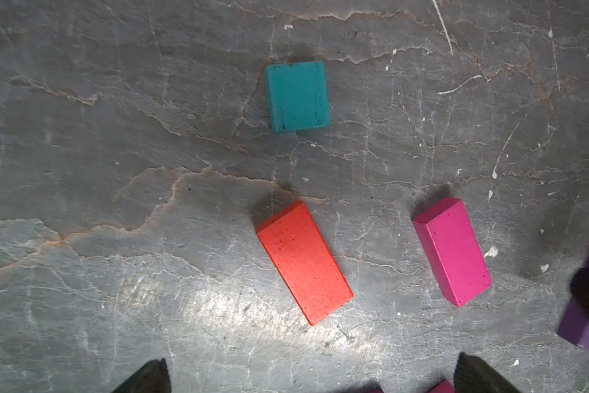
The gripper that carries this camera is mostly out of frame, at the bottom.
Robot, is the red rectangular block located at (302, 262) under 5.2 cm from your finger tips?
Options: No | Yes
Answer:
No
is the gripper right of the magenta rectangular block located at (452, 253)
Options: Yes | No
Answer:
No
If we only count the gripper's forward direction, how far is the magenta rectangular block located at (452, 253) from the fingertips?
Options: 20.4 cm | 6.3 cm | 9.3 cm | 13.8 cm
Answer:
9.3 cm
